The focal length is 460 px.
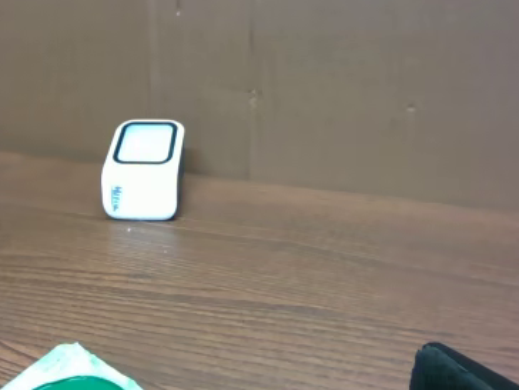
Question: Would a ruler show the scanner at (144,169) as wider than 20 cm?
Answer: No

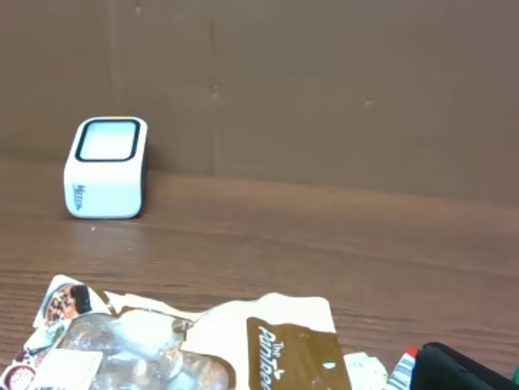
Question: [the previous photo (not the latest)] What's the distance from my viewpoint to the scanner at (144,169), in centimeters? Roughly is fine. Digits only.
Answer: 53

